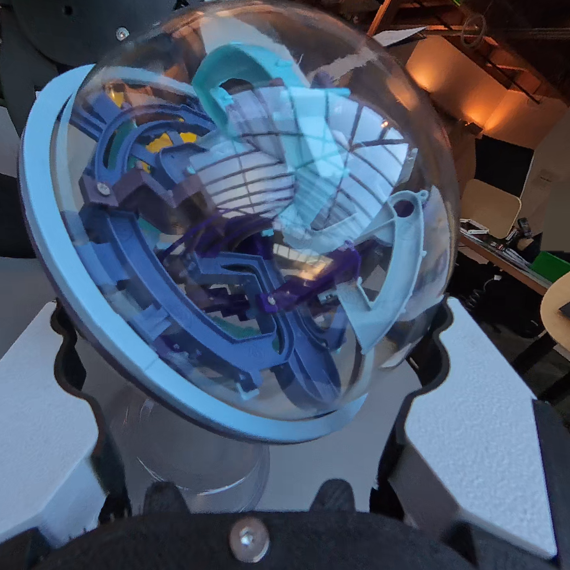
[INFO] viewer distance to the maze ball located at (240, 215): 4 in
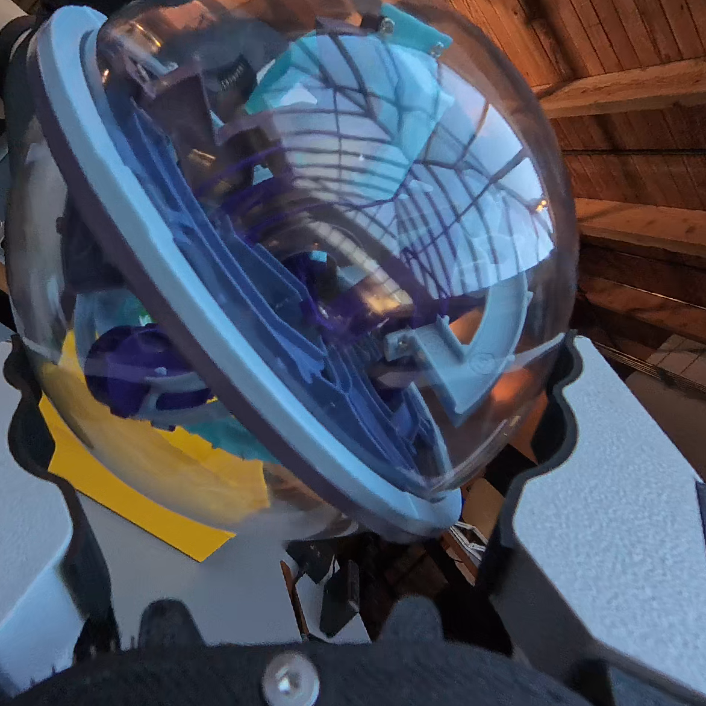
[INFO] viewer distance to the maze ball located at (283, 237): 4 in
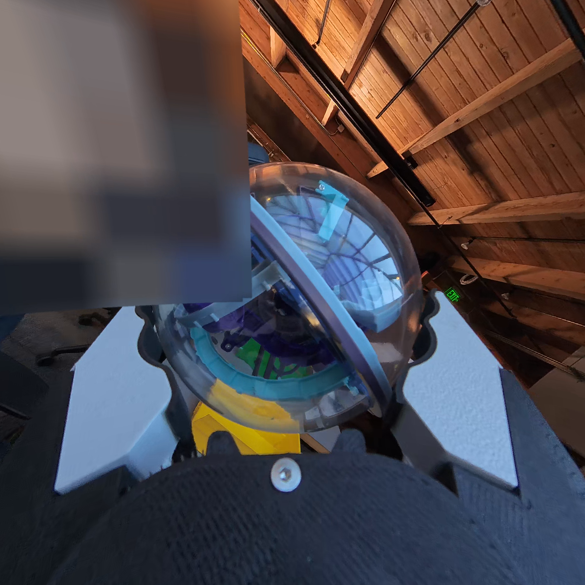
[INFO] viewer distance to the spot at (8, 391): 18 in
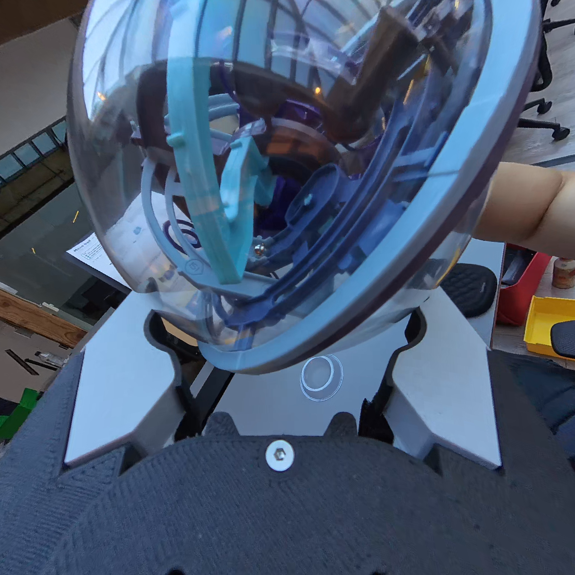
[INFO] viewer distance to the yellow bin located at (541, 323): 38 in
